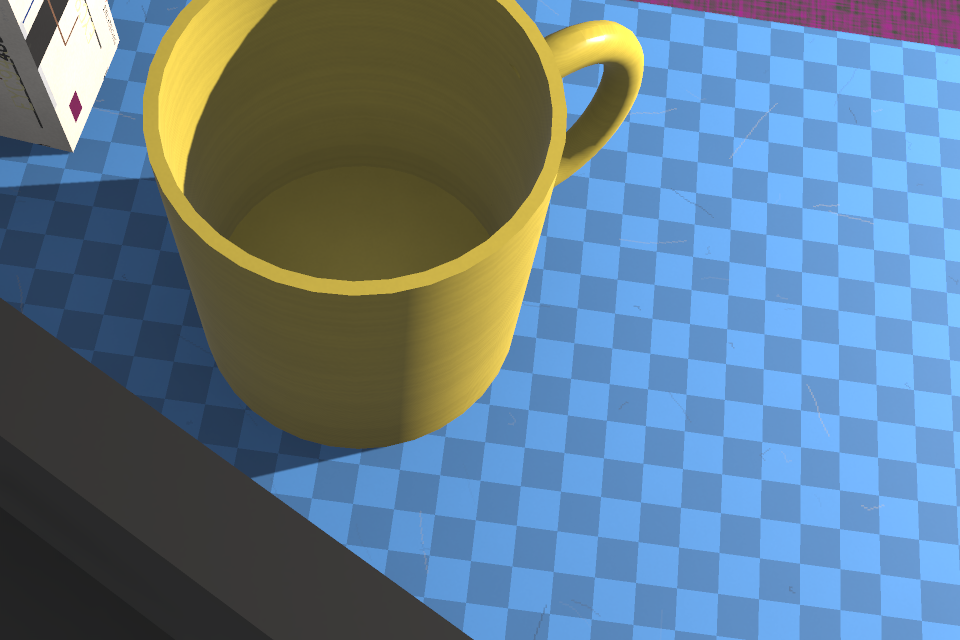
Depth of the spot at pixel [293, 566] from the viewer, in mm? Just the number.
135

In terms of distance from the camera, does the spot at pixel [226, 521] exceed the mug at pixel [368, 194]? Reply YES or NO.
NO

Checking: how far is the spot at pixel [577, 8] from my camera right now, in mm? Just the number.
380

